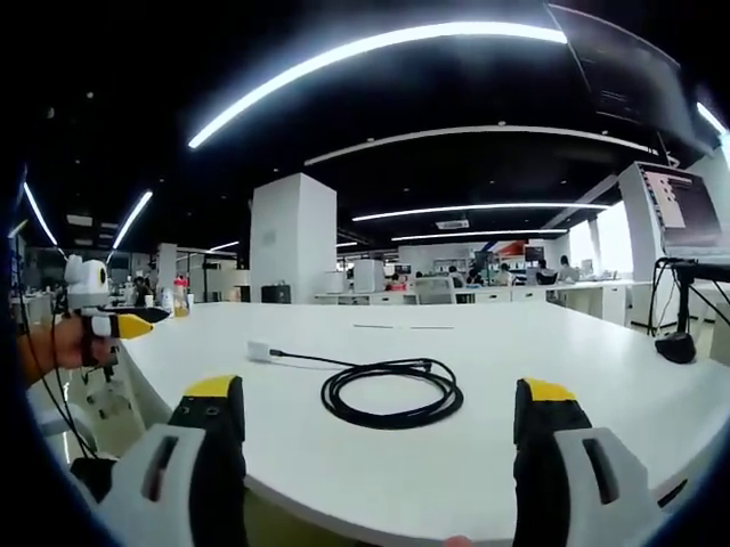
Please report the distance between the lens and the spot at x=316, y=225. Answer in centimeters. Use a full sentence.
The spot at x=316, y=225 lies at roughly 359.3cm from the camera.
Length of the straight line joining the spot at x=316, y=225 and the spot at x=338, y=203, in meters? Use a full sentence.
distance from the spot at x=316, y=225 to the spot at x=338, y=203 is roughly 1.448m
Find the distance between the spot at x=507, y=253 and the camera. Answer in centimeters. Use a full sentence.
The camera sees the spot at x=507, y=253 at a depth of 547.2cm.
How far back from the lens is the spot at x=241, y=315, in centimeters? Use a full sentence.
The spot at x=241, y=315 has a depth from the camera of 97.7cm.
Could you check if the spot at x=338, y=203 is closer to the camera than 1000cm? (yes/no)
Yes.
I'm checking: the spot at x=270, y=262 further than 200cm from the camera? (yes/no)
Yes.
